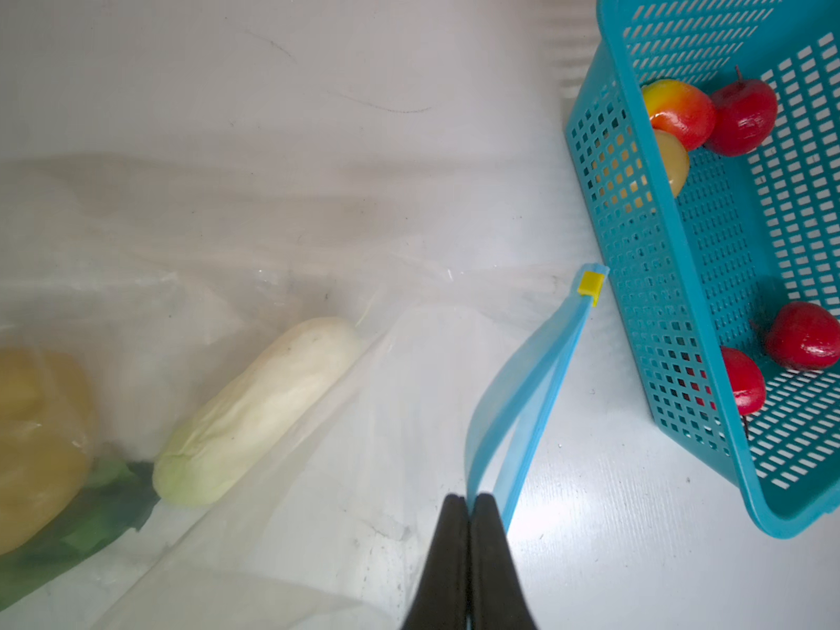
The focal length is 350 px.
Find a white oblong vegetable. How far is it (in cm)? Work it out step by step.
Pixel: (227, 436)
Edges: (229, 383), (281, 436)
Apparent span = √((281 − 229)² + (436 − 383)²) = 74 px
Physical span ≈ 4.5 cm
Distance = focal length × physical span ÷ apparent span = 350 × 4.5 ÷ 74 = 21.3 cm
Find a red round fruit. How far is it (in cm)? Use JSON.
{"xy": [805, 339], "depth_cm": 32.0}
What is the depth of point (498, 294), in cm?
28.6
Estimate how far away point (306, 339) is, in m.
0.24
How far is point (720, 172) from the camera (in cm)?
36.7
